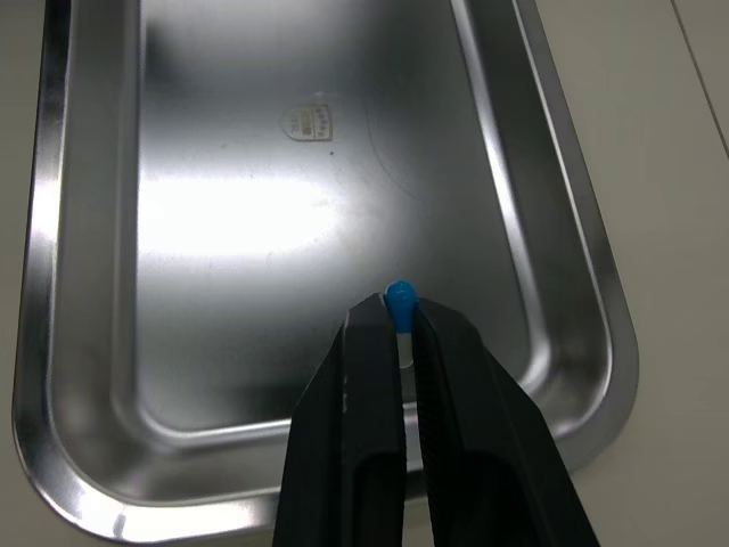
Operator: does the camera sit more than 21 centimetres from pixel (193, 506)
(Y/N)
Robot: N.
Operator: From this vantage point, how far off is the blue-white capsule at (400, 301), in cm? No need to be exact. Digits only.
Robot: 10
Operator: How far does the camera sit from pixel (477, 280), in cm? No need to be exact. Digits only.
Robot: 19
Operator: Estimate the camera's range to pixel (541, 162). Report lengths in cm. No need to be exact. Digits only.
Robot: 19
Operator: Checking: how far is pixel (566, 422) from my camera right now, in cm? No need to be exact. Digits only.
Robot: 16
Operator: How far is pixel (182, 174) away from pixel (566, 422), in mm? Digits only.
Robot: 176
